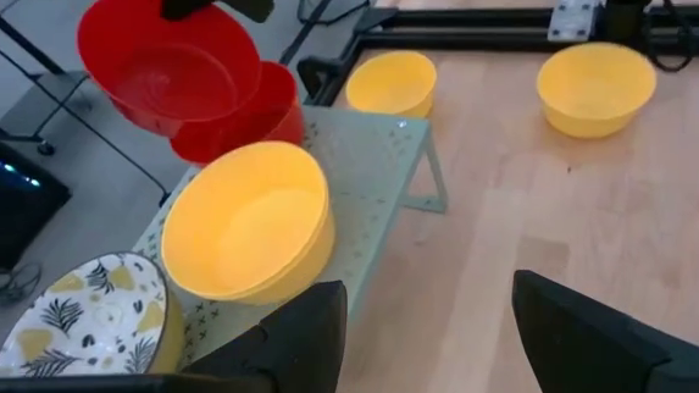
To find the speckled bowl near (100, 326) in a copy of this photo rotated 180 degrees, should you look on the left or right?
right
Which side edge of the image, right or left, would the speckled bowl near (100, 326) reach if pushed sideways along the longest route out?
right
